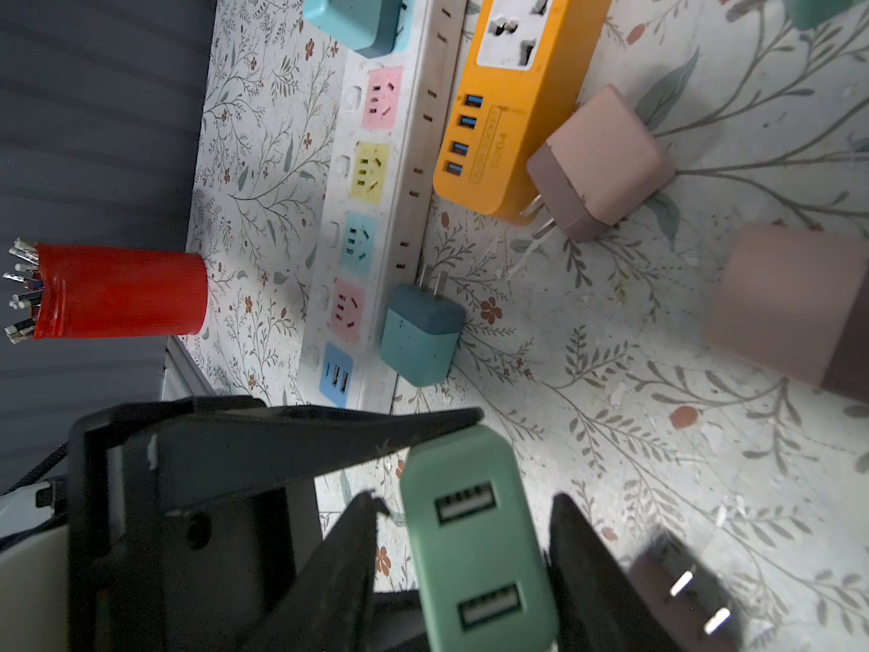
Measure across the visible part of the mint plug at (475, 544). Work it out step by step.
Real span ≈ 2.5 cm
Endpoints: (413, 558), (535, 532)
Span in pixels = √((535 − 413)² + (558 − 532)²) = 125 px
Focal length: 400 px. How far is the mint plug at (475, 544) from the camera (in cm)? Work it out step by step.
Distance = focal length × real span ÷ span in pixels = 400 × 2.5 ÷ 125 = 8.0 cm
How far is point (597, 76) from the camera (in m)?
0.187
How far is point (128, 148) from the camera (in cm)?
53.8
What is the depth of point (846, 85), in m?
0.131
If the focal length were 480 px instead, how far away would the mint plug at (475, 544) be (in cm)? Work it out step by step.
Distance = focal length × real span ÷ span in pixels = 480 × 2.5 ÷ 125 = 9.6 cm
